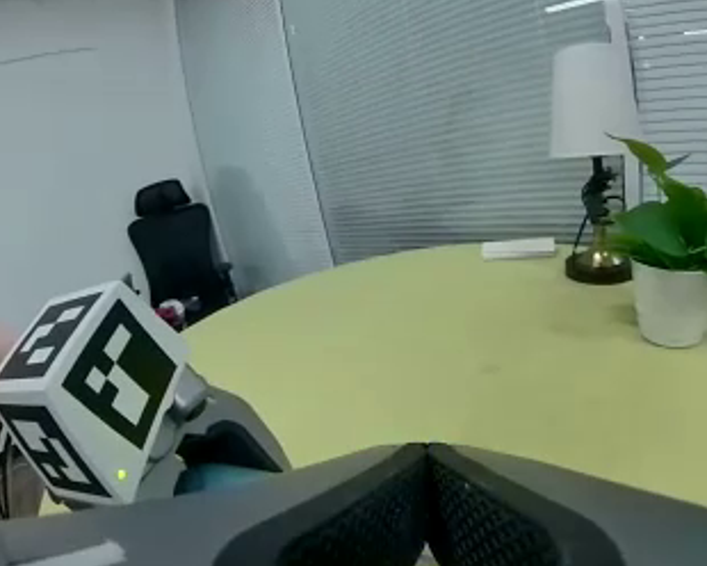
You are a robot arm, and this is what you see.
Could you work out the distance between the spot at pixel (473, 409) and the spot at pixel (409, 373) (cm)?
10.2 centimeters.

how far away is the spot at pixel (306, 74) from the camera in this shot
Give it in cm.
114.8 centimeters.

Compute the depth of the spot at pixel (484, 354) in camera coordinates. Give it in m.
0.380 meters.

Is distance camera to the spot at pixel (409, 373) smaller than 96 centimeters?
Yes.

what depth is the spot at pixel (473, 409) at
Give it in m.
0.301 meters.

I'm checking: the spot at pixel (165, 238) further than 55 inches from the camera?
Yes.

